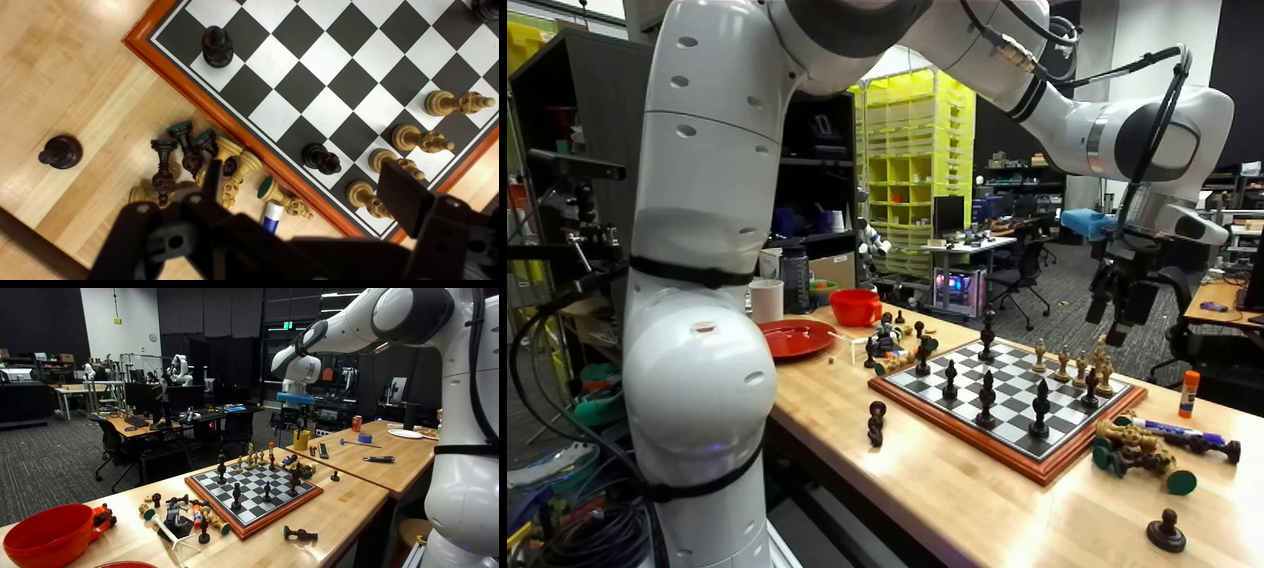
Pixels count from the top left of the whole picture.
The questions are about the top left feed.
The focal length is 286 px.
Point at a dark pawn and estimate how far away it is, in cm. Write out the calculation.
Position in the image: (64, 151)
Edges: (55, 168), (68, 134)
Apparent size = √((68 - 55)² + (168 - 134)²) = 36 px
True size ≈ 3.7 cm
Depth = focal length × true size / apparent size = 286 × 3.7 / 36 = 29.4 cm
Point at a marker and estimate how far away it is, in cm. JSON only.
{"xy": [271, 219], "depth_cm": 31.1}
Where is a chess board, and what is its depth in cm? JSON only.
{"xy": [325, 105], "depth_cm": 29.9}
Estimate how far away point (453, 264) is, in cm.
7.6
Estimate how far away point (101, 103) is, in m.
0.303
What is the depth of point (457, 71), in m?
0.304
